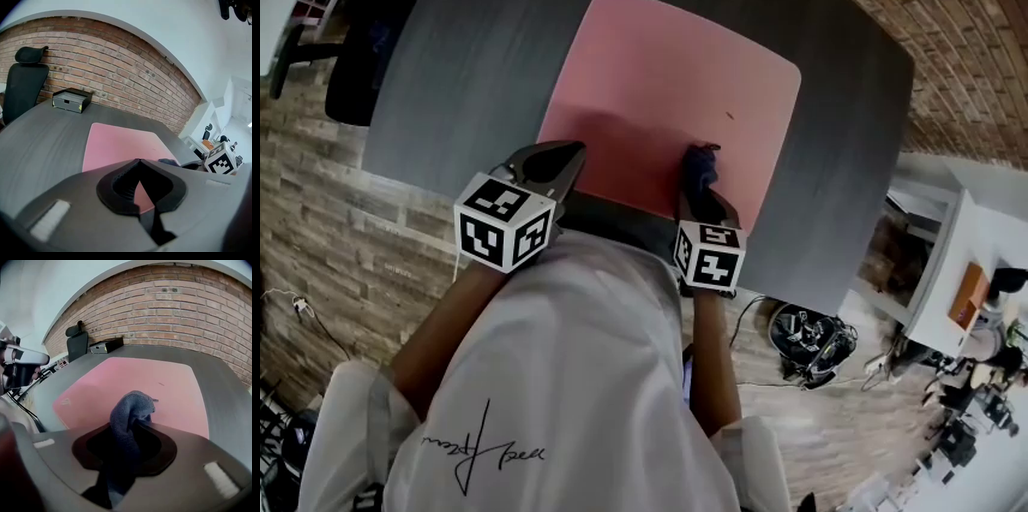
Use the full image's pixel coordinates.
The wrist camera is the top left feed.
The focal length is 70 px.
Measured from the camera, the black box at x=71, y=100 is 38 centimeters away.
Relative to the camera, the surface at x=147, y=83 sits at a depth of 64 centimeters.
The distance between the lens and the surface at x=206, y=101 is 75 centimeters.
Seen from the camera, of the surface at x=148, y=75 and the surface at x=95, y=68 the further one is the surface at x=148, y=75.
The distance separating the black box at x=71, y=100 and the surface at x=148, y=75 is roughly 65 centimeters.
